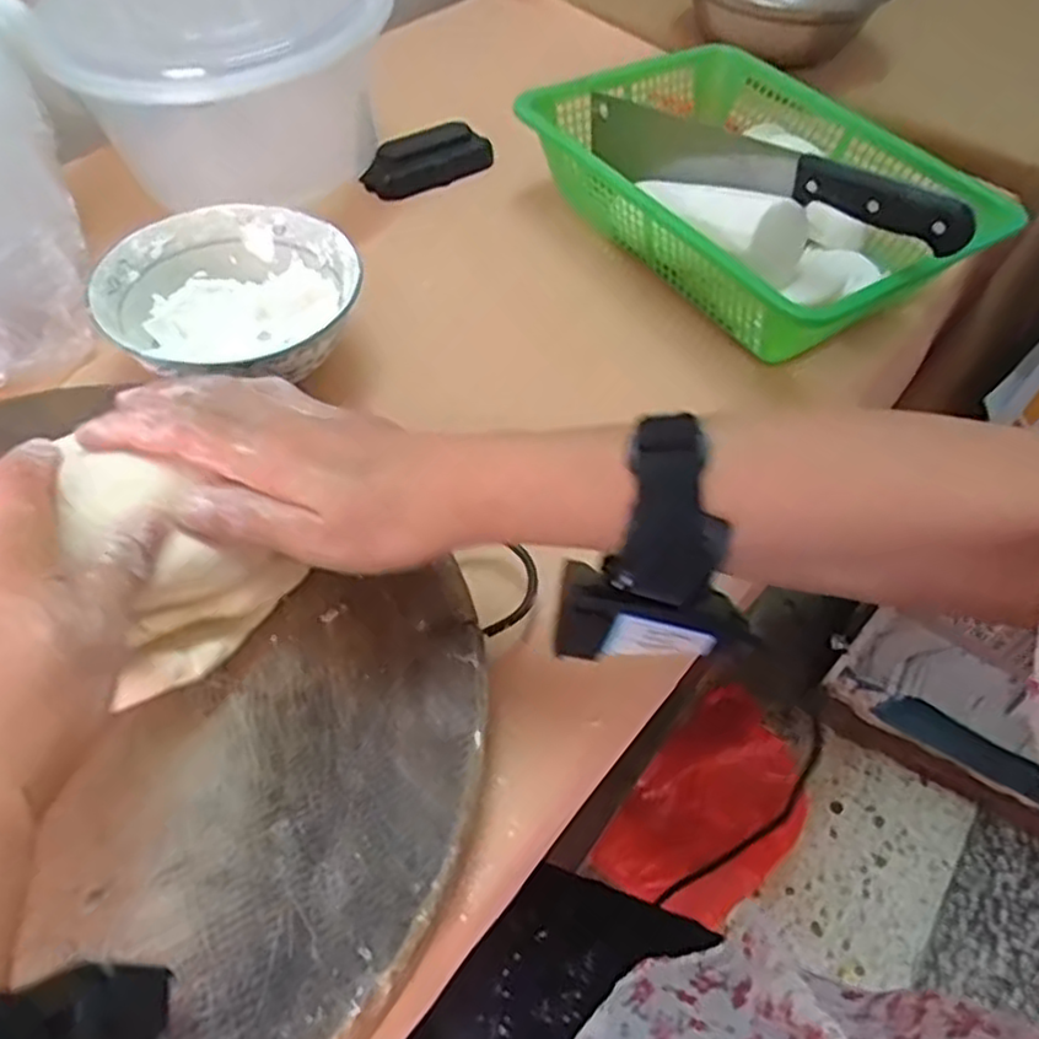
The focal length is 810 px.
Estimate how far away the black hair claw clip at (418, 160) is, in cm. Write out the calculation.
Edge pixels: (360, 181), (489, 141)
Physical span across the view ~ 10.8 cm
Span in the image = sqrt((489 - 360)**2 + (181 - 141)**2) = 135 px
Distance from the camera = focal length * physical span / span in the image = 810 * 10.8 / 135 = 64.8 cm
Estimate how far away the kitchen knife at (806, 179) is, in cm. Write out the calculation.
Edge pixels: (590, 130), (971, 240)
Physical span across the view ~ 26.3 cm
Span in the image = sqrt((971 - 590)**2 + (240 - 130)**2) = 397 px
Distance from the camera = focal length * physical span / span in the image = 810 * 26.3 / 397 = 53.7 cm
